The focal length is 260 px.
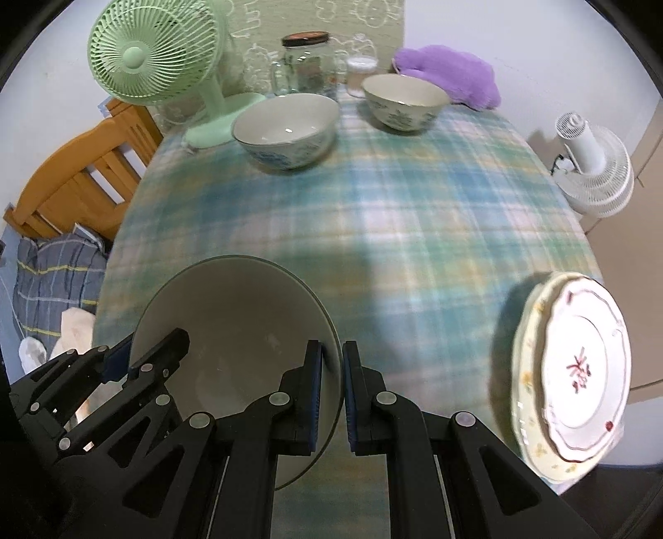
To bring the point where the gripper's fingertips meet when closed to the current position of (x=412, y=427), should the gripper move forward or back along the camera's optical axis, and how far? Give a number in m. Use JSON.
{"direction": "back", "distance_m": 0.067}

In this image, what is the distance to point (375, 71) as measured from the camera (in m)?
0.323

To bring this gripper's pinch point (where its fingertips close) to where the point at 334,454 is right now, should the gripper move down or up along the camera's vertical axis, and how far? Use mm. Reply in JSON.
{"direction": "down", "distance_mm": 98}

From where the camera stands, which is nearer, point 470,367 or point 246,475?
point 246,475

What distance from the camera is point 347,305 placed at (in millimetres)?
218

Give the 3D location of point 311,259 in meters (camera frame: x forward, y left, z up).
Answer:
(0.238, 0.017, 0.023)

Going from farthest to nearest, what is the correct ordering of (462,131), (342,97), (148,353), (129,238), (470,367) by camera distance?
(342,97) → (462,131) → (129,238) → (470,367) → (148,353)

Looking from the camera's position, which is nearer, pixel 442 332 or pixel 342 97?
pixel 442 332

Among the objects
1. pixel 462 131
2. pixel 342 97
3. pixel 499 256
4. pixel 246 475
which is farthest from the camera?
pixel 342 97

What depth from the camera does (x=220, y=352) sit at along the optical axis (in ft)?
0.489

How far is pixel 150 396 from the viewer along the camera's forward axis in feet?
0.296

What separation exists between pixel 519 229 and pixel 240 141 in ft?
1.085

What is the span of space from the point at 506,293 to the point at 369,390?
8.21 inches

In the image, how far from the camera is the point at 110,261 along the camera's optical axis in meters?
0.261

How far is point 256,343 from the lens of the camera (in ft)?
0.488

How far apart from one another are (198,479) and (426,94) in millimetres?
443

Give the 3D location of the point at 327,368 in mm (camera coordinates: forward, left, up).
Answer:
(107, 1, -37)

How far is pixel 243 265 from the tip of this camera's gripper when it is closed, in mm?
66

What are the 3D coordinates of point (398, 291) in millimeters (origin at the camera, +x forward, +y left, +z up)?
(220, -60, -7)

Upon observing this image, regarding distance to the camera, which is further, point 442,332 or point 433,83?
point 433,83

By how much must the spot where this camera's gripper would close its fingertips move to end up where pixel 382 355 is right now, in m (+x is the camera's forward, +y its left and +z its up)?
(0.069, -0.042, -0.021)

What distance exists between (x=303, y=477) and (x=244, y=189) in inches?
12.12

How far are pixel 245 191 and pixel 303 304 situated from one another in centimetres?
22.0

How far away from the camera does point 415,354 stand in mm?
196

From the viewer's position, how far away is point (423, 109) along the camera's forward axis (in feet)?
0.795

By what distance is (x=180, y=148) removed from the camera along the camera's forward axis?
348 millimetres

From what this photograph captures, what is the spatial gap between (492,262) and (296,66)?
0.368 meters
